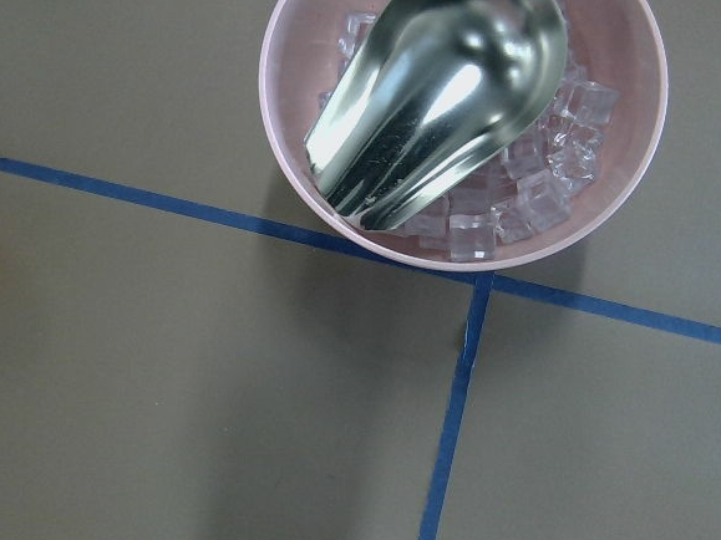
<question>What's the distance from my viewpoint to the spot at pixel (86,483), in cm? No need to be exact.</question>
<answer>The depth of the spot at pixel (86,483) is 35 cm.</answer>
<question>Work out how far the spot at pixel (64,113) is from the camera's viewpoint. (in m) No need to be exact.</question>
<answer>From the viewpoint of this photo, the spot at pixel (64,113) is 0.39 m away.</answer>
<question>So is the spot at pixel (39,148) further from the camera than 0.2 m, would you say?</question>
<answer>Yes.</answer>
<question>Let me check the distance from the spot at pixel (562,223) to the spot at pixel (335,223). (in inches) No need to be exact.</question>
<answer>The distance of the spot at pixel (562,223) from the spot at pixel (335,223) is about 5 in.</answer>
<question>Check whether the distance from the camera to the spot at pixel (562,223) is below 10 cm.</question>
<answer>No.</answer>
